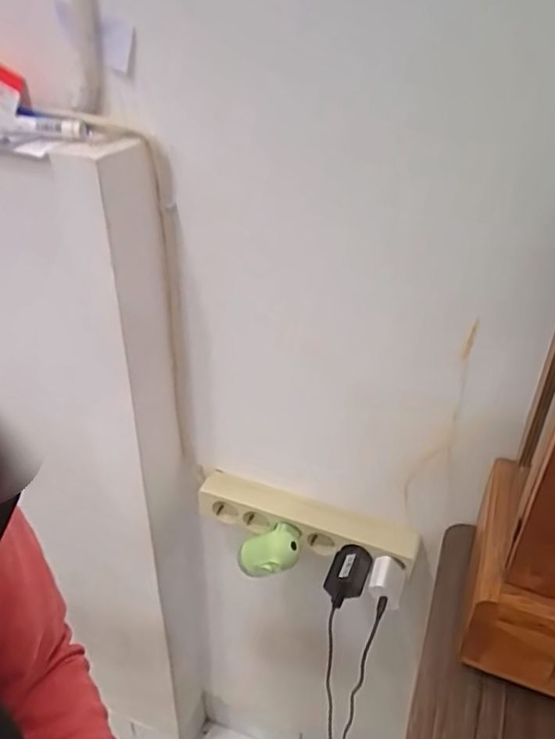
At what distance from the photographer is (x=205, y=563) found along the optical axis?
0.939 metres

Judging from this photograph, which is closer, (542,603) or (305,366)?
(542,603)

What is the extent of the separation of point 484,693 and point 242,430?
1.387 feet

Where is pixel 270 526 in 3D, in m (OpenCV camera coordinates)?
(-0.010, 0.207, 0.778)

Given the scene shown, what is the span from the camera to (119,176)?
611 millimetres

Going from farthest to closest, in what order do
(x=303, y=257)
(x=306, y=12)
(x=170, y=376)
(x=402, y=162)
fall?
1. (x=170, y=376)
2. (x=303, y=257)
3. (x=402, y=162)
4. (x=306, y=12)

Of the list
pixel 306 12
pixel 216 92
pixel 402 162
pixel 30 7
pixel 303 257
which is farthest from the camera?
pixel 30 7

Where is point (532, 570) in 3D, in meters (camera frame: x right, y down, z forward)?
(0.203, 0.160, 0.469)

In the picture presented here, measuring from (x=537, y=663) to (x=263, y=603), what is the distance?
0.506 m

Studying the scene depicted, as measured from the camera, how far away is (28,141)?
0.556 m

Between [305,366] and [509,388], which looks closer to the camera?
[509,388]

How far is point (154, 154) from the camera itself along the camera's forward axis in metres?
0.585

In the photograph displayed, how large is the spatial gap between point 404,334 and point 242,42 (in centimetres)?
29.1

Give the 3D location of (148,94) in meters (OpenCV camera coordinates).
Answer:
(-0.124, -0.267, 0.570)

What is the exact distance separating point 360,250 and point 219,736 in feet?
3.830

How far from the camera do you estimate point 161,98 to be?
557 mm

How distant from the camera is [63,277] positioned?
0.610 meters

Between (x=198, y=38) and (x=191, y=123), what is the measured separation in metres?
0.080

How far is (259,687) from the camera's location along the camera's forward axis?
1066mm

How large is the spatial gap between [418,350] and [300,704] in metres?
0.766

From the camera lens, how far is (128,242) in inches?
25.79

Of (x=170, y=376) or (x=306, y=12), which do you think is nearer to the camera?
(x=306, y=12)

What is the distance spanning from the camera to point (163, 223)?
0.635m
